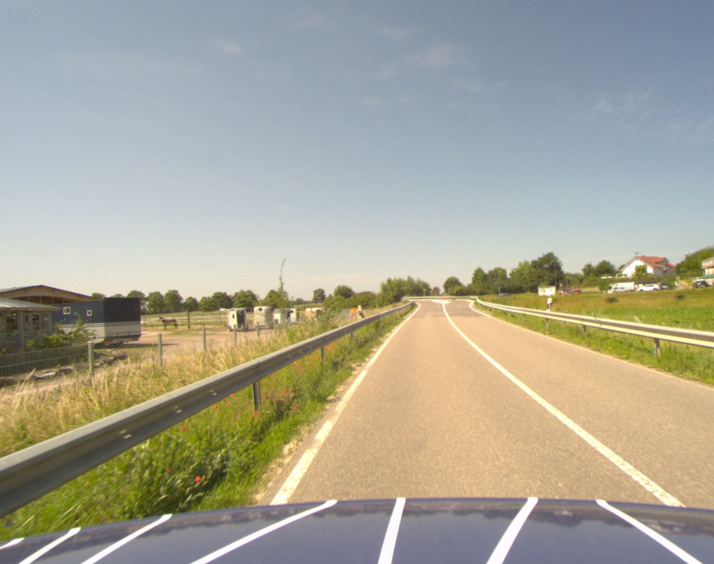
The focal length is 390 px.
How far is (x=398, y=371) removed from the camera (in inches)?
347

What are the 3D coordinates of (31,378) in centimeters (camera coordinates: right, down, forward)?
(-1216, 372, 1624)

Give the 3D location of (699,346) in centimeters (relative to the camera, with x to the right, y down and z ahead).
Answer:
(644, 119, 653)

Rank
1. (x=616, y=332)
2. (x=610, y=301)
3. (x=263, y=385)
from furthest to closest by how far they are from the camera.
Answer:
(x=610, y=301)
(x=616, y=332)
(x=263, y=385)

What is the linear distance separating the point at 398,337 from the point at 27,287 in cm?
4089

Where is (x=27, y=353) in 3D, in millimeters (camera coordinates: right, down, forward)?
(-14971, 3368, 19810)

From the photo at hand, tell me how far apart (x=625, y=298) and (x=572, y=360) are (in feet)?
228

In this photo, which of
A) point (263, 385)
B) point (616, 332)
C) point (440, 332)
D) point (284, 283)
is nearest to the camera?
point (263, 385)

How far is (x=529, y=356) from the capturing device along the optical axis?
10104 millimetres

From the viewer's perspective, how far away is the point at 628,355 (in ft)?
28.5

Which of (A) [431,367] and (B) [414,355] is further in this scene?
(B) [414,355]

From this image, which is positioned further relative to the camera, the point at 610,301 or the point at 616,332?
the point at 610,301

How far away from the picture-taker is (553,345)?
38.6 feet

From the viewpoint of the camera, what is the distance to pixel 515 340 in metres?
13.3

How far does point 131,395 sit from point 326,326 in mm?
11930

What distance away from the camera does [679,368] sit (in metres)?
6.69

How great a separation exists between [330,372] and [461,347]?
17.1 feet

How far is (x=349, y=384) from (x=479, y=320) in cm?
1708

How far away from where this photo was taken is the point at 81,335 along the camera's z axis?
953 inches

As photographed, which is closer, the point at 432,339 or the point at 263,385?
the point at 263,385

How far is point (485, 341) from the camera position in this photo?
13.4 m

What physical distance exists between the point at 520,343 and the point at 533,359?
124 inches

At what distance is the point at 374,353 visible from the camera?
1178 centimetres
